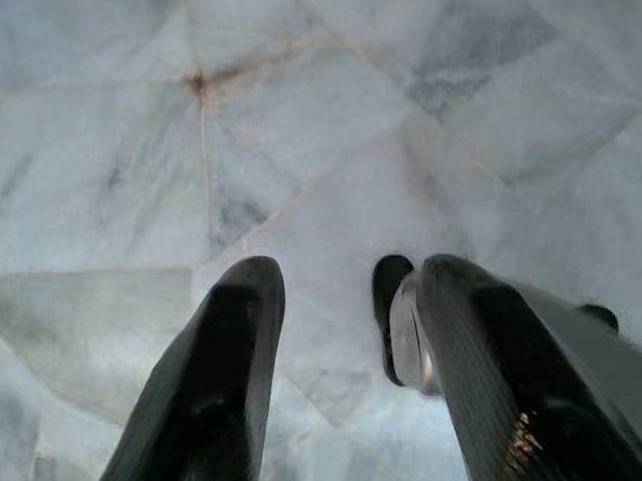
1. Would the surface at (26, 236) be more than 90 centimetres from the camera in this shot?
nope
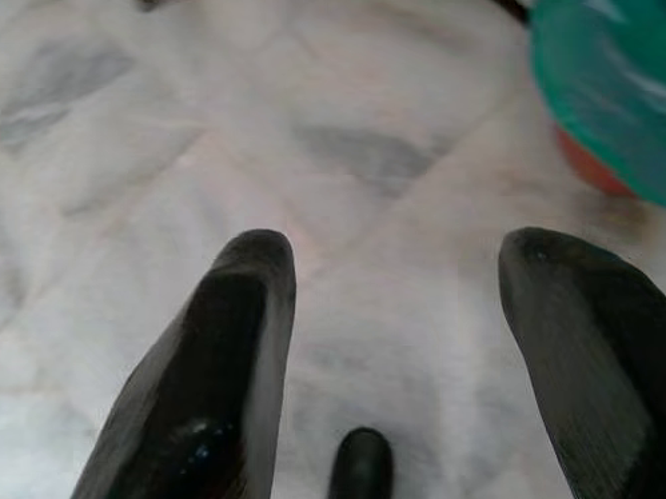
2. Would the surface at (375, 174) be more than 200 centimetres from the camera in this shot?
nope
